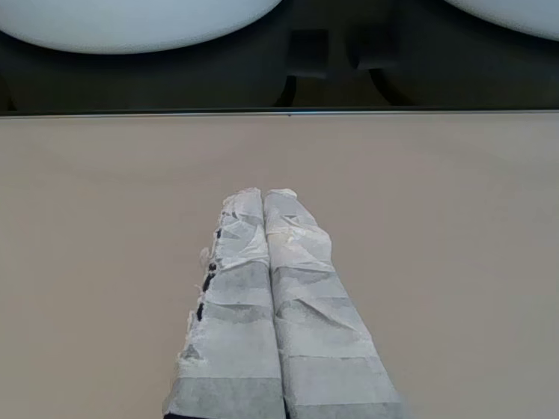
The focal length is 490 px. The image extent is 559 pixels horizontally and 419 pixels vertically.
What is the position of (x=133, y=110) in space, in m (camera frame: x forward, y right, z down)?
(0.358, -0.109, -0.074)

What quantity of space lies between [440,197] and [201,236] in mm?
150

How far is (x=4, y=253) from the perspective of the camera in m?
0.26

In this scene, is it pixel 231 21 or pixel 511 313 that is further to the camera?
pixel 231 21

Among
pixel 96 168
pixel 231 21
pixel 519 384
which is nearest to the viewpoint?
pixel 519 384

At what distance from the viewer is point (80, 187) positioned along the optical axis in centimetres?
30.2

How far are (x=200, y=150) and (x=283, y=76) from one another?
10.5 cm

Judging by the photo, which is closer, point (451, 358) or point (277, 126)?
point (451, 358)

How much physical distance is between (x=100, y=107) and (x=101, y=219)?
112 millimetres

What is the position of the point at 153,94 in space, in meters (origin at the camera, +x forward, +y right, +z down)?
(0.374, -0.098, -0.089)

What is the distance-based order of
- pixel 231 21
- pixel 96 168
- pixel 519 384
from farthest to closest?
pixel 231 21 > pixel 96 168 > pixel 519 384

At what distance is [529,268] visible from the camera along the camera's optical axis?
0.930 ft

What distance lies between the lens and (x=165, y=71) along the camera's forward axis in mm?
393

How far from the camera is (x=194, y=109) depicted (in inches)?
14.27

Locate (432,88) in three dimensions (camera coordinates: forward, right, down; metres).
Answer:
(0.395, 0.116, -0.092)

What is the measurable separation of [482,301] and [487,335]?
0.02 meters

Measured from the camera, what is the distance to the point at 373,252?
284mm

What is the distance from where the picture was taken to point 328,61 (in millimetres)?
411

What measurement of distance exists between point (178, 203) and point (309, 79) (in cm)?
16.0

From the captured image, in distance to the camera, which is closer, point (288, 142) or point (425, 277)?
point (425, 277)

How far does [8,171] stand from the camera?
307 millimetres

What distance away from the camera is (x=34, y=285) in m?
0.25

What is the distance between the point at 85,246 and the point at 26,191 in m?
0.07
